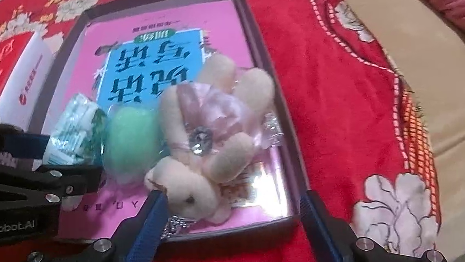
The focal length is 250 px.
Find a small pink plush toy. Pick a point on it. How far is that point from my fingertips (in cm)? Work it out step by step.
Where the fingertips would meet: pixel (238, 197), depth ~ 12.9 cm
Small pink plush toy: pixel (211, 119), depth ~ 13.8 cm
Ahead = object depth - fingertip depth = 13.8 - 12.9 = 0.9 cm
Right of the fingertips ~ -1.5 cm
Down from the fingertips ~ -4.1 cm
Straight-line distance = sqrt(ahead**2 + right**2 + down**2) = sqrt(0.9**2 + (-1.5)**2 + (-4.1)**2) = 4.5 cm
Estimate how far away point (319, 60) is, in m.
0.232
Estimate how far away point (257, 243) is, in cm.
15.4
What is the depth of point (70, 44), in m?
0.252
